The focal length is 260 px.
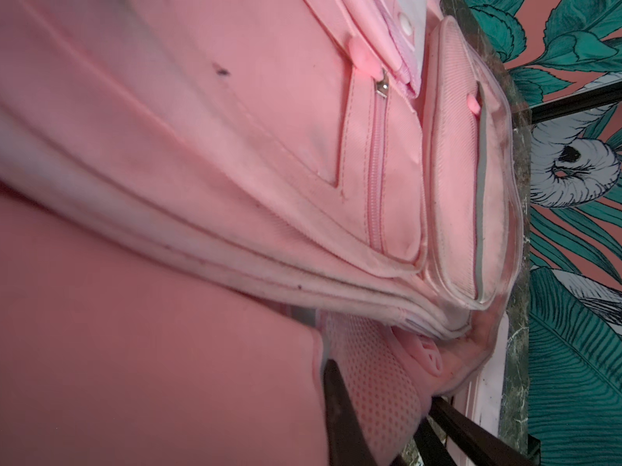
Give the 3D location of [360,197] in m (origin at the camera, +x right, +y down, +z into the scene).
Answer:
(0.021, -0.014, 0.110)

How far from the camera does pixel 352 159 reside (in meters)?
0.110

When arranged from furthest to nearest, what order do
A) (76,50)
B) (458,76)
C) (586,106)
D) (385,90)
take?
(586,106) → (458,76) → (385,90) → (76,50)

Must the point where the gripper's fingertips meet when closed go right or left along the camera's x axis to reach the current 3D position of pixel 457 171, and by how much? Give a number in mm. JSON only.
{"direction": "right", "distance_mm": 107}

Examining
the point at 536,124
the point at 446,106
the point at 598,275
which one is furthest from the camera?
the point at 536,124

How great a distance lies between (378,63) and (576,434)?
809mm

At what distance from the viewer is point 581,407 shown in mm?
540

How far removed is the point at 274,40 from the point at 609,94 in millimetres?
852

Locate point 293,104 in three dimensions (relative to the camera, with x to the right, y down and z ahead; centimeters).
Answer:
(-0.6, -4.3, 9.1)

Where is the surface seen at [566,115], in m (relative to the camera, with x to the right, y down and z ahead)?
(0.633, -0.273, 0.623)

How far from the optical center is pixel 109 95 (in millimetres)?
54

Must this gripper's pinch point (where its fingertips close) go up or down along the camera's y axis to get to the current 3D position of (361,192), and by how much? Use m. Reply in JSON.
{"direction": "up", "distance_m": 0.064}

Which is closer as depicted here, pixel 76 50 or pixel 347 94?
pixel 76 50

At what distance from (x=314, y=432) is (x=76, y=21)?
0.100 metres

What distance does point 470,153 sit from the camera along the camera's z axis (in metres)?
0.214

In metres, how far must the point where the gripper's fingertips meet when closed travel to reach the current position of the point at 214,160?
0.076

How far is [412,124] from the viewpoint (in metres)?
0.152

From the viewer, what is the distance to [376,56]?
133 mm

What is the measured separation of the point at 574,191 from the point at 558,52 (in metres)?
0.289

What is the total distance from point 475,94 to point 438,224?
6.43 inches

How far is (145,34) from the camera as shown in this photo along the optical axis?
0.189 feet

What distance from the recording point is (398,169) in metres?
0.133

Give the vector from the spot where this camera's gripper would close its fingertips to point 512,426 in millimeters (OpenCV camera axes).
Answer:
(370, 284, 386)

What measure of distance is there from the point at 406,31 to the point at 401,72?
0.112 feet

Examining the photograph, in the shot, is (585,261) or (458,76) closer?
(458,76)

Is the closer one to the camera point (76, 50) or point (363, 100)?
point (76, 50)

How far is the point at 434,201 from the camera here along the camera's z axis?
0.155 m
